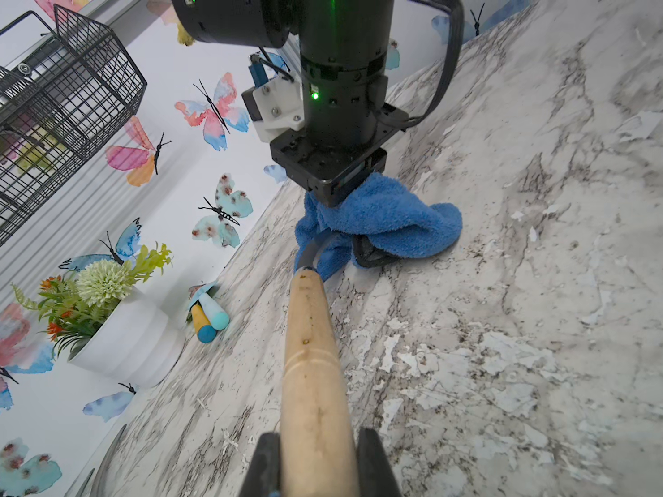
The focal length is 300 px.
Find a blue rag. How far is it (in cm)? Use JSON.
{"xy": [408, 228], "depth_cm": 22.6}
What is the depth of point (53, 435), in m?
0.481
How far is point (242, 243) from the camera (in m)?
0.590
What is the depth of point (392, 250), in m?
0.236
